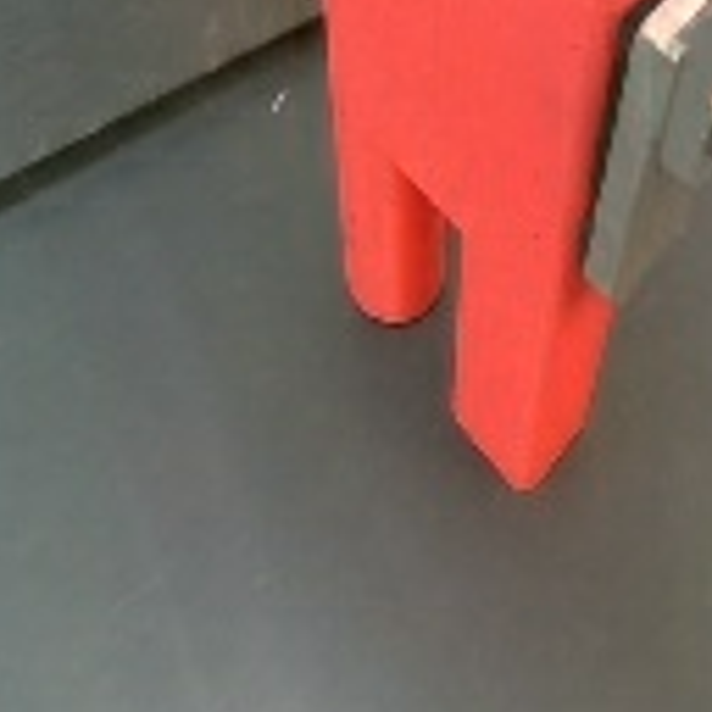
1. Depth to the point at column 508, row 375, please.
0.164 meters.
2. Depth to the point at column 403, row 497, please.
0.186 meters.
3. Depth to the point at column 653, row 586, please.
0.173 meters.
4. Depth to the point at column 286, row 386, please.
0.199 meters.
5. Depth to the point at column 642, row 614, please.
0.171 meters.
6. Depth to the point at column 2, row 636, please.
0.181 meters.
